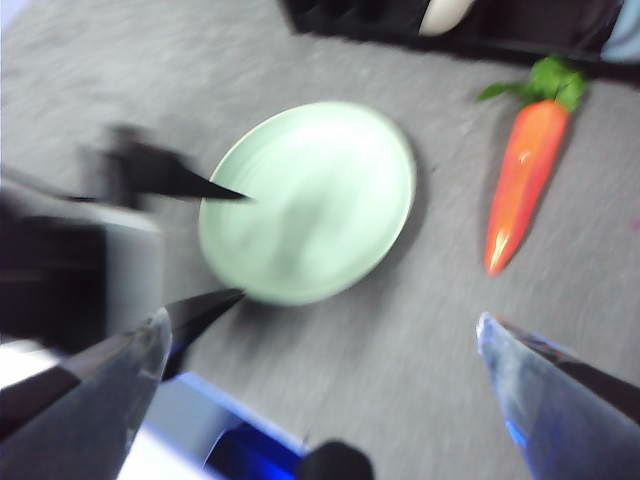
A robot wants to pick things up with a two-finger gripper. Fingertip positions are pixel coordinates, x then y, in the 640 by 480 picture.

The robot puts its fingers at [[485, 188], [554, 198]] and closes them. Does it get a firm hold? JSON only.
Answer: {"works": true}

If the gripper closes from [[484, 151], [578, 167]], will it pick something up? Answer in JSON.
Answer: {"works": true}

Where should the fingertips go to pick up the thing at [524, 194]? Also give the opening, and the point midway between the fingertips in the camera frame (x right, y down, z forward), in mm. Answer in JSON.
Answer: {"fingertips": [[483, 186], [555, 201]], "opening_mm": 54, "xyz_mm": [152, -36, 362]}

